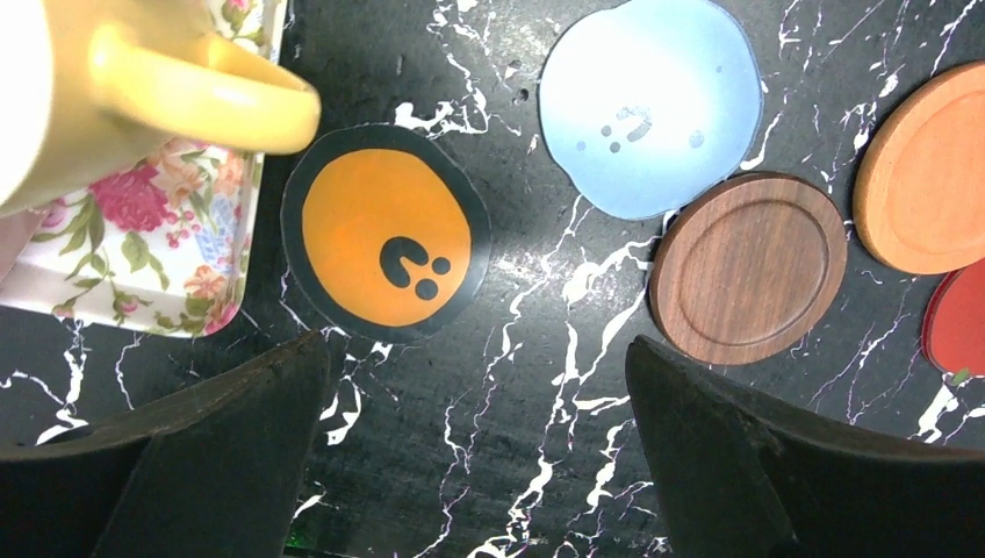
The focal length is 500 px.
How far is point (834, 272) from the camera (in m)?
0.22
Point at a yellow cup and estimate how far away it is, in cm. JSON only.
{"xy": [128, 78], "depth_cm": 9.2}
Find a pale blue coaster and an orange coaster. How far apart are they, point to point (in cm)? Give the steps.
Pale blue coaster: at (651, 93), depth: about 19.3 cm
Orange coaster: at (921, 173), depth: about 21.0 cm
Offset in the image plane: about 12.4 cm
Depth offset = 21.0 - 19.3 = 1.7 cm
Total distance = sqrt(offset in the image plane^2 + depth offset^2) = sqrt(12.4^2 + 1.7^2) = 12.5 cm
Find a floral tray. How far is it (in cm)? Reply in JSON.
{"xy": [135, 258], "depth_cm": 19.5}
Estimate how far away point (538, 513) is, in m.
0.27
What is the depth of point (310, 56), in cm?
17.8
